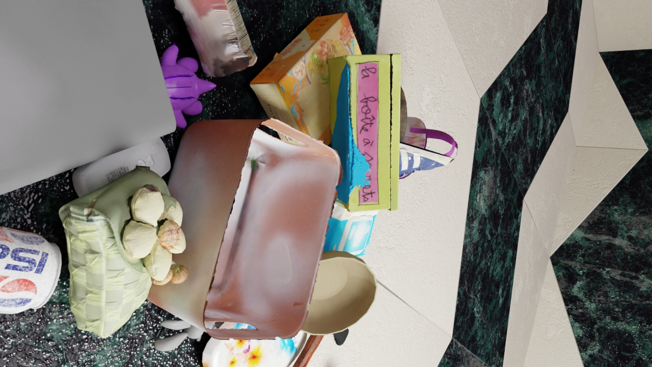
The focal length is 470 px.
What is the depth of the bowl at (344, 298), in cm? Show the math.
Opposite edges: (345, 252), (323, 335)
True size ≈ 13.8 cm
Apparent size = √((345 − 323)² + (335 − 252)²) = 86 px
Distance from the camera = focal length × true size ÷ apparent size = 470 × 13.8 ÷ 86 = 75.4 cm
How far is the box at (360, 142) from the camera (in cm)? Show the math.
Opposite edges: (364, 54), (364, 210)
True size ≈ 23.0 cm
Apparent size = 210 − 54 = 156 px
Distance from the camera = focal length × true size ÷ apparent size = 470 × 23.0 ÷ 156 = 69.3 cm
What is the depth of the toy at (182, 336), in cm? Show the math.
Opposite edges: (161, 326), (215, 326)
True size ≈ 7.5 cm
Apparent size = 215 − 161 = 54 px
Distance from the camera = focal length × true size ÷ apparent size = 470 × 7.5 ÷ 54 = 65.3 cm
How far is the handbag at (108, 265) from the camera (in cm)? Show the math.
Opposite edges: (136, 167), (101, 337)
True size ≈ 18.7 cm
Apparent size = √((136 − 101)² + (337 − 167)²) = 174 px
Distance from the camera = focal length × true size ÷ apparent size = 470 × 18.7 ÷ 174 = 50.5 cm
